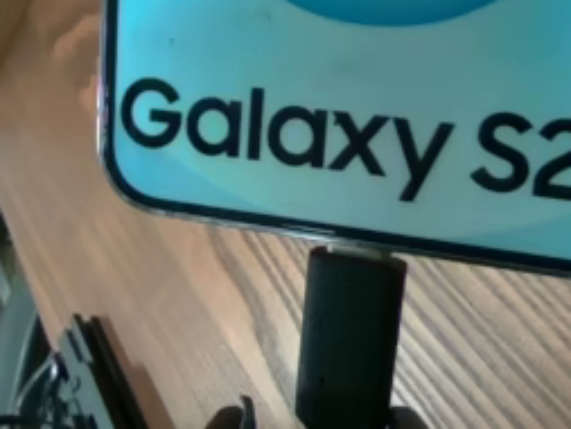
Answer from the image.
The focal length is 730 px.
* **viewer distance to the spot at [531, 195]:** 80mm
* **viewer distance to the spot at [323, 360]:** 94mm
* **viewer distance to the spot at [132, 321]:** 491mm
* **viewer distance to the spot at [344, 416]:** 94mm
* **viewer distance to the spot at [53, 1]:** 721mm
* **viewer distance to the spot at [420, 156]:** 83mm
